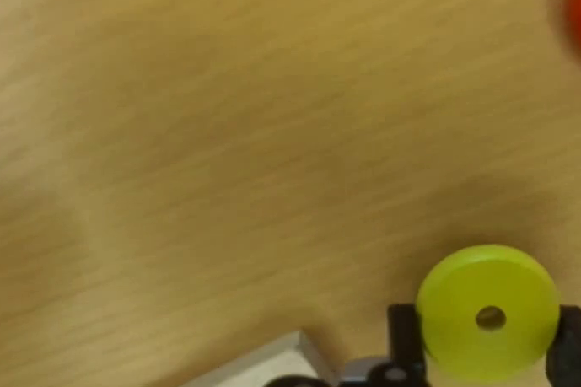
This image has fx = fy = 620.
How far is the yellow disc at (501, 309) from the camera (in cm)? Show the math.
True span: about 3.5 cm
Endpoints: (421, 326), (558, 298)
Apparent span = sqrt((558 - 421)^2 + (326 - 298)^2) = 140 px
Distance = focal length * true span / apparent span = 620 * 3.5 / 140 = 15.5 cm
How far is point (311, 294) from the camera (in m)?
0.18
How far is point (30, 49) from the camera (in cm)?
15.0
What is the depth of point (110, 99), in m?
0.15
